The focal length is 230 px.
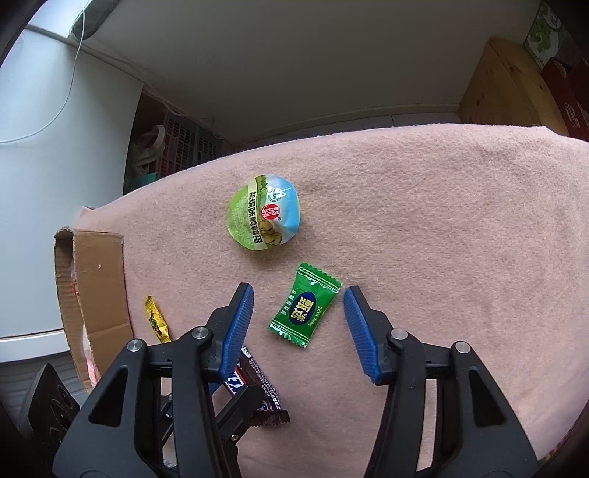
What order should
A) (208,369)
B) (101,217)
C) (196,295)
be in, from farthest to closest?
(101,217) → (196,295) → (208,369)

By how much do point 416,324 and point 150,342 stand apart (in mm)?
236

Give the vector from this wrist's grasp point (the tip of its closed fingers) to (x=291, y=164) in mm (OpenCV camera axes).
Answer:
(-4, -78, 4)

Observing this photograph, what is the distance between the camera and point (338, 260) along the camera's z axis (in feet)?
0.401

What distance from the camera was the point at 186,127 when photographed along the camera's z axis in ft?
2.136

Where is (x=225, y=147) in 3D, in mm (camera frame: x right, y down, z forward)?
(-299, -362, 886)

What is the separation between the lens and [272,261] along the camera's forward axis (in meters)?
0.135

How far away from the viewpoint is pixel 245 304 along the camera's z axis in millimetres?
102

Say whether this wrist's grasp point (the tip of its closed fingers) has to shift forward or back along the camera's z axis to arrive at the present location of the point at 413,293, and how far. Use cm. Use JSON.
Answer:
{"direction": "back", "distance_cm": 2.1}

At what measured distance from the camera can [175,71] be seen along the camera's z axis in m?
0.423

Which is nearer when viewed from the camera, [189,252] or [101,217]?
[189,252]

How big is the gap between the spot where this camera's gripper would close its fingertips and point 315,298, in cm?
1.4

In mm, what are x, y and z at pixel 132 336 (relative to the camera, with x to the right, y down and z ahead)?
(-182, 116, 185)

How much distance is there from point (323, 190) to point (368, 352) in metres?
0.087

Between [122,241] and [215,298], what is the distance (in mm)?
143

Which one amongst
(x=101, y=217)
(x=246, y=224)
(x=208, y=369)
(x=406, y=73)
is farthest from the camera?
(x=406, y=73)

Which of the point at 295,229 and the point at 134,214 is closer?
the point at 295,229

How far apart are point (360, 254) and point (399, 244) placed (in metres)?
0.022

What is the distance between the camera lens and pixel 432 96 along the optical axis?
0.590 m

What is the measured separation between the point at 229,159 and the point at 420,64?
661mm

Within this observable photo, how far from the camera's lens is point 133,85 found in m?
0.396

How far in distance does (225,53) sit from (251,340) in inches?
23.51

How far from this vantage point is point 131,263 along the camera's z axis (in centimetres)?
18.6

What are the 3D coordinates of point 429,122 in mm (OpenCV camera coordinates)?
(525, -432, 703)

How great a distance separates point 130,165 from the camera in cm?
56.0

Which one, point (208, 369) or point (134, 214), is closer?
point (208, 369)

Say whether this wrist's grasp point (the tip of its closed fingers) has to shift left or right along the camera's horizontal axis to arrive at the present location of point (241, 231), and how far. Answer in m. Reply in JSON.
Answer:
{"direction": "left", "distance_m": 0.032}
